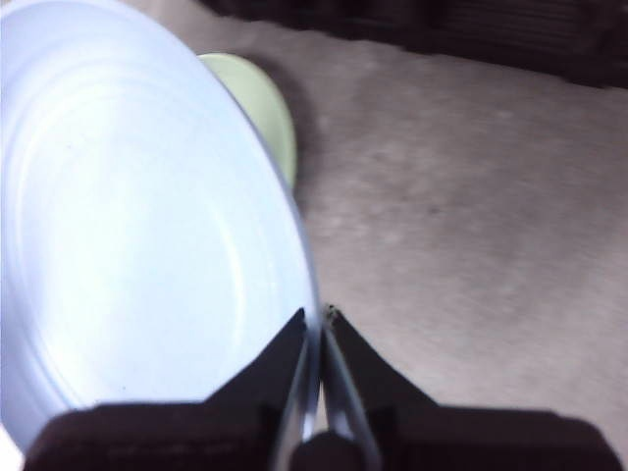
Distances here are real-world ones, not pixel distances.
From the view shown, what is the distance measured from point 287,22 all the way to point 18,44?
23.6 centimetres

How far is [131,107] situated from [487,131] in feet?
0.735

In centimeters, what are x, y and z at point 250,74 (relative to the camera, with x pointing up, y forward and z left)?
(12.9, 35.8, 5.7)

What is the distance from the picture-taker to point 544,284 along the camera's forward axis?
277 millimetres

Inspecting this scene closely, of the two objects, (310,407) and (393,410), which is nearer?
(393,410)

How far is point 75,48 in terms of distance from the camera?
0.167 m

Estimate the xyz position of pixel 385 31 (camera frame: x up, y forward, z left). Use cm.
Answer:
(14.4, 31.7, -4.5)

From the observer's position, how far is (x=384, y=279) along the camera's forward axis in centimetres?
32.6

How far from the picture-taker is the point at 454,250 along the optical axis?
30.3cm

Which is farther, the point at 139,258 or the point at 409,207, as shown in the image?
the point at 409,207

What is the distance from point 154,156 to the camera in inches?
6.73

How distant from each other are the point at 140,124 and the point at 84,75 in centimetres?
3.0

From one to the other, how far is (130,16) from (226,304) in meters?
0.106

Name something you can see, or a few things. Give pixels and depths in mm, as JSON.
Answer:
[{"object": "blue plate", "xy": [138, 236], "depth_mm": 182}]

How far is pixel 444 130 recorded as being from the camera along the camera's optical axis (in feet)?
1.019

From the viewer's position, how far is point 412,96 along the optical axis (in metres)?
0.323

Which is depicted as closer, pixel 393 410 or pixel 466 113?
pixel 393 410

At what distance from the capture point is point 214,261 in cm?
16.8
